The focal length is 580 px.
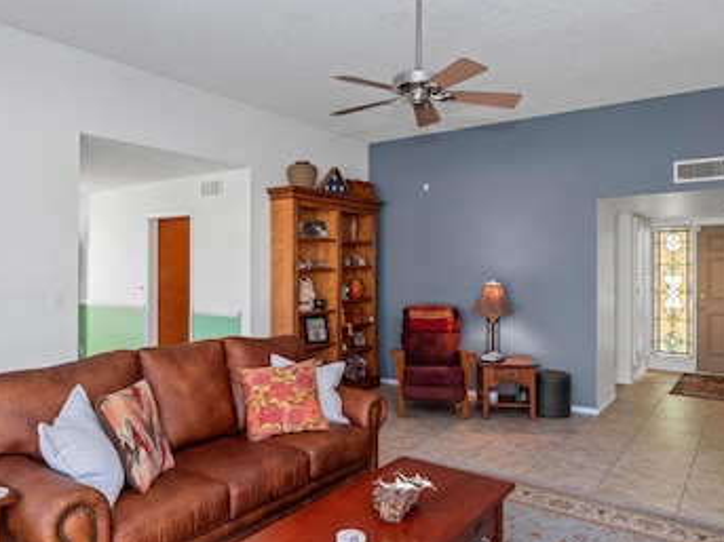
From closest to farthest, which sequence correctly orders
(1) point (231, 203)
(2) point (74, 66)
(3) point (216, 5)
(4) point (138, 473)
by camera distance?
1. (4) point (138, 473)
2. (3) point (216, 5)
3. (2) point (74, 66)
4. (1) point (231, 203)

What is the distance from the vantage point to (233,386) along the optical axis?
10.7ft

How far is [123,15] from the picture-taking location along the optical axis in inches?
138

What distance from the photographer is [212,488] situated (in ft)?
7.81

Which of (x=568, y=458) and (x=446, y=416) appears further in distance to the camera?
(x=446, y=416)

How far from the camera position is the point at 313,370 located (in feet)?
11.1

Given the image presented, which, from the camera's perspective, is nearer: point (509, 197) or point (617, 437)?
point (617, 437)

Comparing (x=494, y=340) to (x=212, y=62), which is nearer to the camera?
(x=212, y=62)

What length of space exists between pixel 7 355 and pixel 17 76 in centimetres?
180

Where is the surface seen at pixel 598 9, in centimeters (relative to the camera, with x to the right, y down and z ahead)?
(135, -150, 350)

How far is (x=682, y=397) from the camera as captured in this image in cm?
639

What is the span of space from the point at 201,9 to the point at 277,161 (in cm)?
239

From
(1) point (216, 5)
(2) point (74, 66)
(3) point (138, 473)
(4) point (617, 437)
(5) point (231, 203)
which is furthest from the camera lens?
(5) point (231, 203)

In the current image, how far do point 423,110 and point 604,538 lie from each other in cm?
249

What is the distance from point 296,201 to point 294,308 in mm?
1034

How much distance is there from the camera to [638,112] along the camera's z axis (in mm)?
5356

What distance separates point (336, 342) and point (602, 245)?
108 inches

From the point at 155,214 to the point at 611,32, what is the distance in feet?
15.6

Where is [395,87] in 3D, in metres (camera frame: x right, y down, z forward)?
(0.17, -0.97, 3.14)

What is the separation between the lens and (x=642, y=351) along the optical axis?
25.7 feet

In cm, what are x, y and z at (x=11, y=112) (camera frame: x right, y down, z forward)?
(-226, -101, 365)

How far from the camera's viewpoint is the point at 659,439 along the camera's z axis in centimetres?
476

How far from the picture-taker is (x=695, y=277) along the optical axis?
26.0 feet
